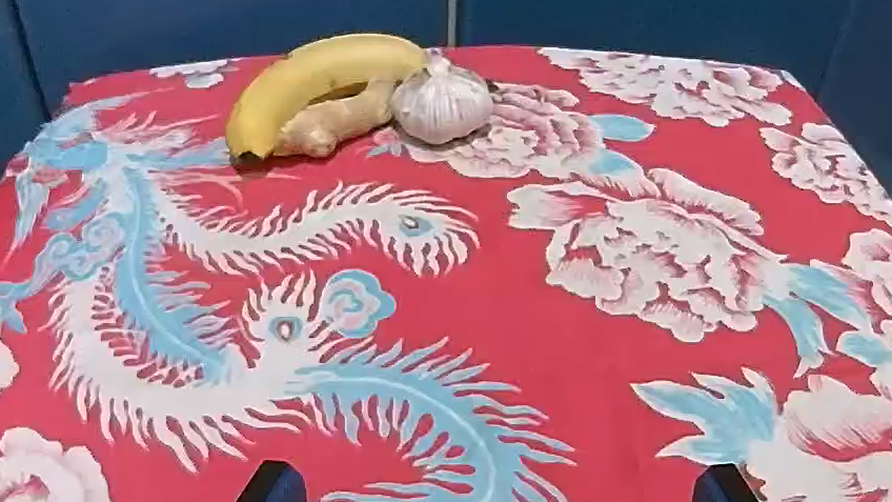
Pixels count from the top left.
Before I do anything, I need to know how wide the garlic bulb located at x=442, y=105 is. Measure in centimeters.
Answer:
Just about 5.1 cm.
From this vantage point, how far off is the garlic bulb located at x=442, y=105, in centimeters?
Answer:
The garlic bulb located at x=442, y=105 sits about 33.4 cm away.
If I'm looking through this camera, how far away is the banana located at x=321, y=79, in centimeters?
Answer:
The banana located at x=321, y=79 sits about 36.1 cm away.
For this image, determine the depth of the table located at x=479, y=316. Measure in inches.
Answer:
Close to 10.6 in.
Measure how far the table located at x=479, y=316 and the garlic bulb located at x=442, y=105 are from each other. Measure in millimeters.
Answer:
130 mm or so.
